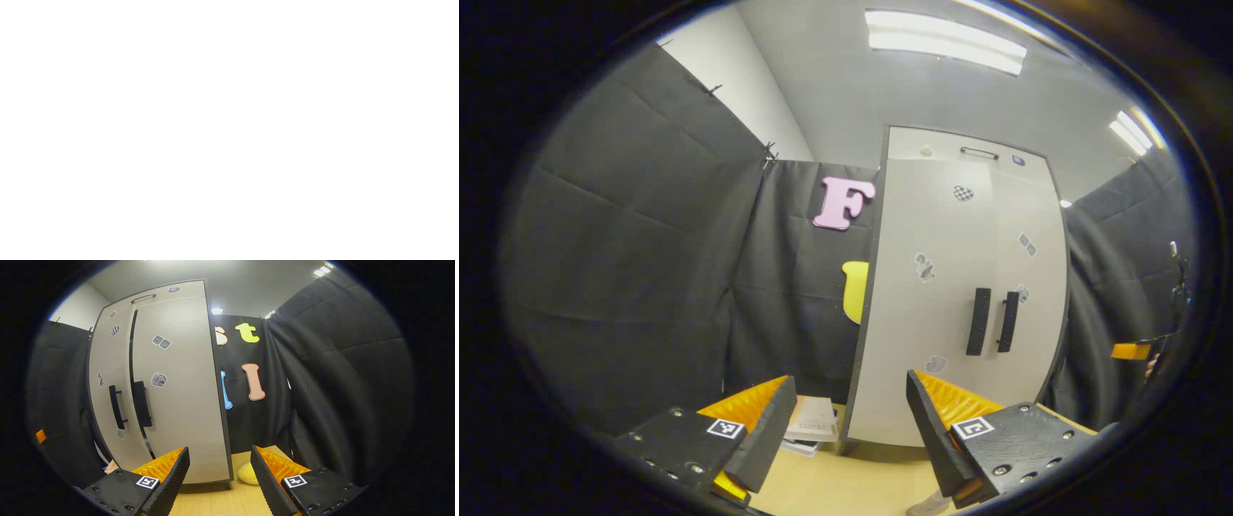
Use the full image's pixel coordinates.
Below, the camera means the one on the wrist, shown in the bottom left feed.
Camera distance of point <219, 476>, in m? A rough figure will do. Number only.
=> 0.40
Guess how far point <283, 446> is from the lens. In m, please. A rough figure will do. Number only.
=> 1.01
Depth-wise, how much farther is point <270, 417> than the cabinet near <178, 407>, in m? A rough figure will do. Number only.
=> 0.68
